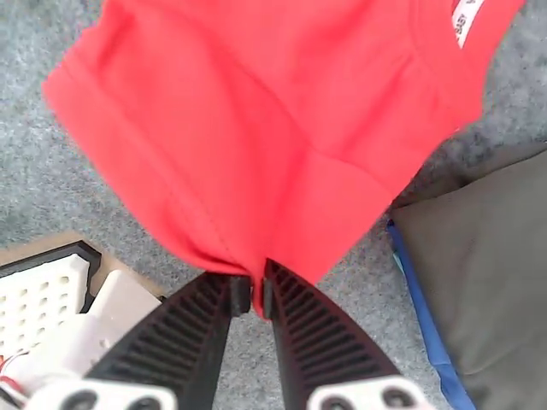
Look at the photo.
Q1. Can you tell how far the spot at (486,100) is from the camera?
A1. 8.6 inches

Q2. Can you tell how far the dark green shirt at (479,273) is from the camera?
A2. 7.7 inches

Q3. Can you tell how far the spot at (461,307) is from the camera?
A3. 7.8 inches

